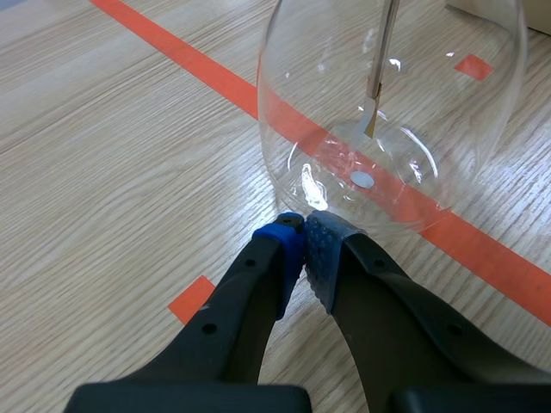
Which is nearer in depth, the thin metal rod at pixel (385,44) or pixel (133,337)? The thin metal rod at pixel (385,44)
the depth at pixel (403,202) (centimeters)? 16.0 centimeters
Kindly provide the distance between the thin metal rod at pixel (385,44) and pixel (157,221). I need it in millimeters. 128 millimeters
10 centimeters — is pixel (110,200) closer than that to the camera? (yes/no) No
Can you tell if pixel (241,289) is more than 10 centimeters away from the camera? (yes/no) No
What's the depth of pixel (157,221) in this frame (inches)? 6.7 inches
